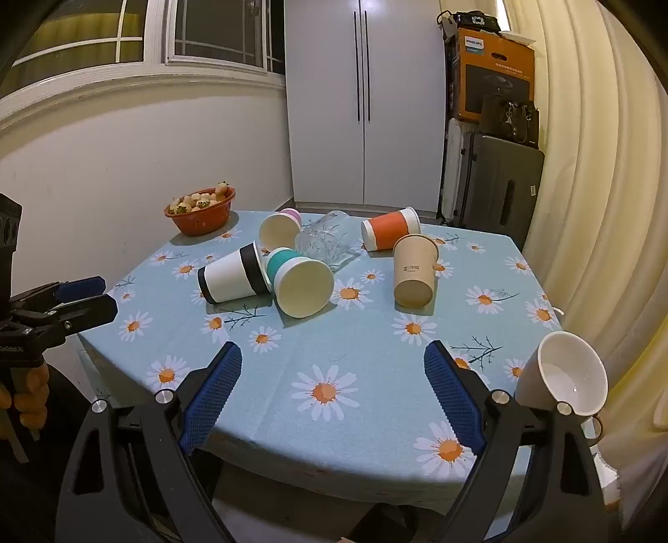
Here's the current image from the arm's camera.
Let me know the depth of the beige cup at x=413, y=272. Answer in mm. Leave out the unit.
305
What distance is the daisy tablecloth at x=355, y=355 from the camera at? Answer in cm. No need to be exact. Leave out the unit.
27
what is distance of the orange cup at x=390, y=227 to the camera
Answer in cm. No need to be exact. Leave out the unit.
41
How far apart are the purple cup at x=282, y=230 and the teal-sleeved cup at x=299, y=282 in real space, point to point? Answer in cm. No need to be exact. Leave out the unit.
16
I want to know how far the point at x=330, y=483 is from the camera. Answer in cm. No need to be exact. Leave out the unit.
20
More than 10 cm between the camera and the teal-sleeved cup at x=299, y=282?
yes
